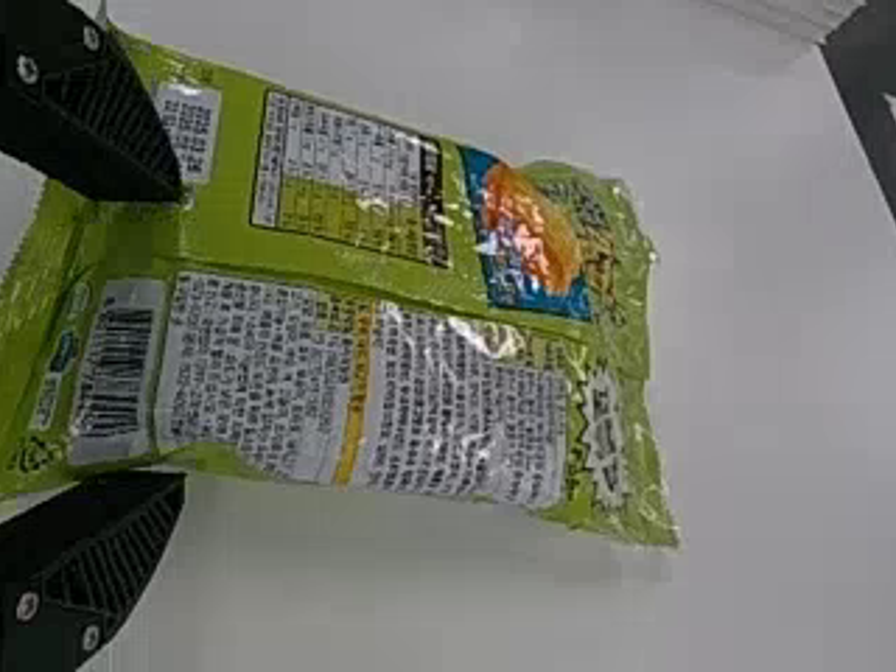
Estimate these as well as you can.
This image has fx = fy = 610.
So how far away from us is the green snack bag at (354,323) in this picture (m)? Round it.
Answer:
about 0.18 meters
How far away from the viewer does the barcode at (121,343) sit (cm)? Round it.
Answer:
about 16 centimeters
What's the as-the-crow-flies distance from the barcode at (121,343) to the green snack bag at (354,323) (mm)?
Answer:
about 64 millimeters
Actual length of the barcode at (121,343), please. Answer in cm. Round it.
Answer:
about 3 centimeters
